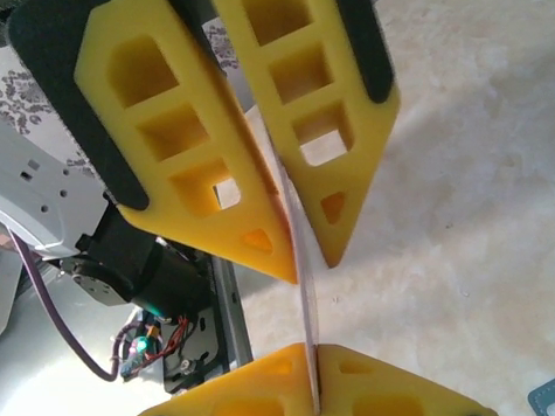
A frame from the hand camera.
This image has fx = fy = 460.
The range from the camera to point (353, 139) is 9 cm.
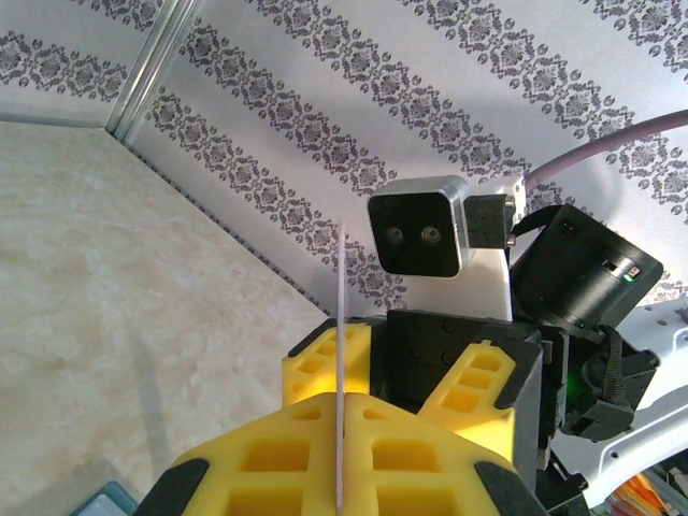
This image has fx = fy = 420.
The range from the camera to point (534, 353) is 15 cm.
